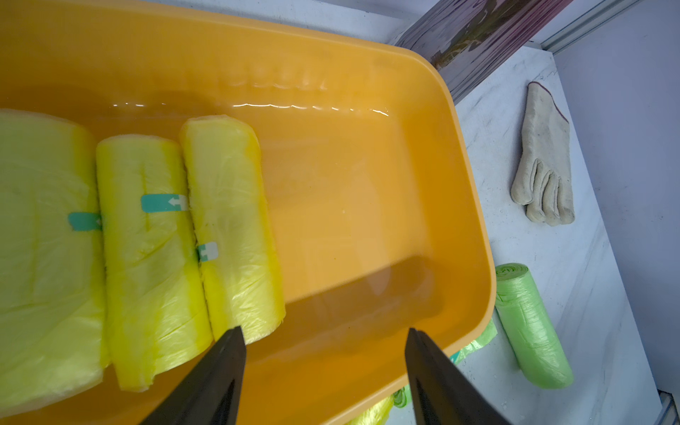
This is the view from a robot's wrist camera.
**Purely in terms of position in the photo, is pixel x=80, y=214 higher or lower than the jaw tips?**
higher

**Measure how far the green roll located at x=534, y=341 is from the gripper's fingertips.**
314 millimetres

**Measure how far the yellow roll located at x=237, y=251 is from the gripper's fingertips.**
88 millimetres

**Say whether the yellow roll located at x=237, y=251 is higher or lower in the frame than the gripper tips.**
higher

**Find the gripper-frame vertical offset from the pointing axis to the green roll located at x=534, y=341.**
down: 169 millimetres

